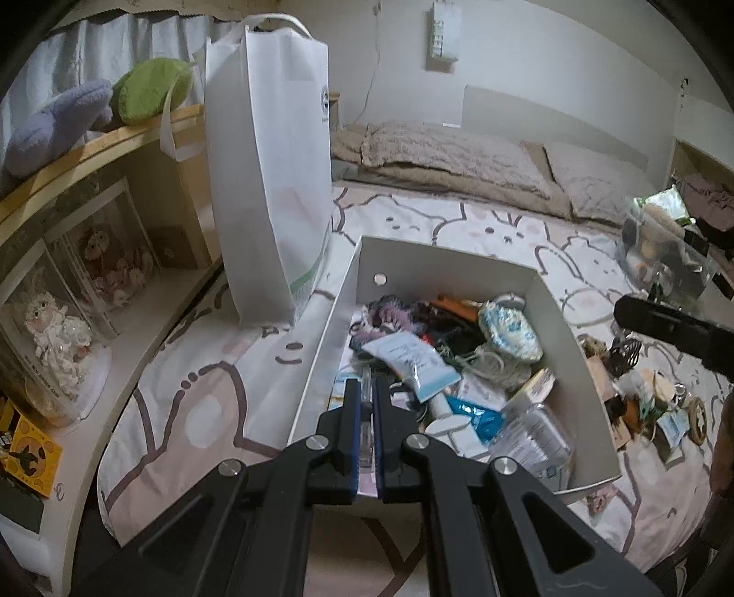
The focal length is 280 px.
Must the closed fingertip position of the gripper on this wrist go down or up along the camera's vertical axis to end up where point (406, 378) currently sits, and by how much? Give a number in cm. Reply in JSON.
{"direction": "down", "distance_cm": 2.5}

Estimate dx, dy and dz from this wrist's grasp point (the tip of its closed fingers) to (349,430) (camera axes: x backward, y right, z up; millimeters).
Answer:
(45, -5, -2)

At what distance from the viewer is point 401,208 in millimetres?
693

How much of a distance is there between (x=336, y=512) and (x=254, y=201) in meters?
0.316

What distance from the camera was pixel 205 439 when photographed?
0.248 metres

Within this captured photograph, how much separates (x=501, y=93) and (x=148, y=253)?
1.389 meters

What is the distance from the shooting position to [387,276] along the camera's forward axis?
399mm

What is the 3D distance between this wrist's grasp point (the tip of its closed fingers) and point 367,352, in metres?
0.181

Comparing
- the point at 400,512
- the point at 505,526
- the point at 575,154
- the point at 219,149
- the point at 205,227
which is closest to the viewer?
the point at 505,526

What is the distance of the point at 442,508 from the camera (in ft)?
0.168

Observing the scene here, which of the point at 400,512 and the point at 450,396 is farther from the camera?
the point at 450,396

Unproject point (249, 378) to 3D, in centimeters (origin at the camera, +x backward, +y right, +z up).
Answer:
(-31.1, -13.7, -7.5)

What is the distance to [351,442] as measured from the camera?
8.0cm

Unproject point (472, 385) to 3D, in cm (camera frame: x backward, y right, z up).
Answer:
(-30.4, 12.6, -8.2)

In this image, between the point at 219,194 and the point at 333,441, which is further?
the point at 219,194

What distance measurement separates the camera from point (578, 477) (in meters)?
0.176

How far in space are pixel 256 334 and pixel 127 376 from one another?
20.2 cm

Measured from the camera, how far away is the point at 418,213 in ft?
2.235

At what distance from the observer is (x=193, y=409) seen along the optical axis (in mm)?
271

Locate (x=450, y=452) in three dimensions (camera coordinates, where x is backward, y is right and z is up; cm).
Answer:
(-7.2, 2.5, -4.0)

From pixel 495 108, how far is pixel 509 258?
893 mm

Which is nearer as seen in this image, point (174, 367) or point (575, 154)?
point (174, 367)

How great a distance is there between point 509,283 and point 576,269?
360 millimetres

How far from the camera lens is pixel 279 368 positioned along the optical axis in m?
0.324

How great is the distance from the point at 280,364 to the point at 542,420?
0.296m

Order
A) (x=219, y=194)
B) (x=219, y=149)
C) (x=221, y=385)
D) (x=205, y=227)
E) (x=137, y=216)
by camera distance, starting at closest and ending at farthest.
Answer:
1. (x=219, y=149)
2. (x=219, y=194)
3. (x=221, y=385)
4. (x=137, y=216)
5. (x=205, y=227)

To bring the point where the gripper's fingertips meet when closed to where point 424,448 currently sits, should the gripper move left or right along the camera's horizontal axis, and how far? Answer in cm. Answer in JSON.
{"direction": "right", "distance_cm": 1.8}
